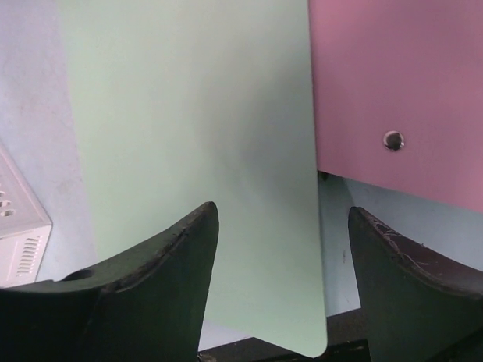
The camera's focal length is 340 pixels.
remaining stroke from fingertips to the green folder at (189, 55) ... 8.8 cm
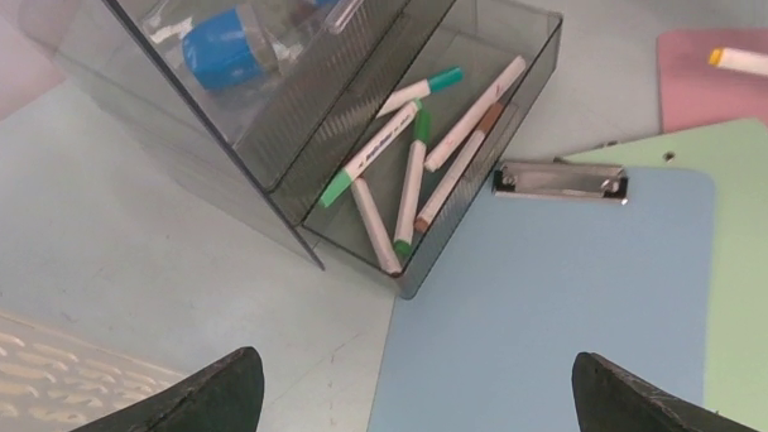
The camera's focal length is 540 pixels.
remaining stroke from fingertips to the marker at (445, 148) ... 27.8 cm
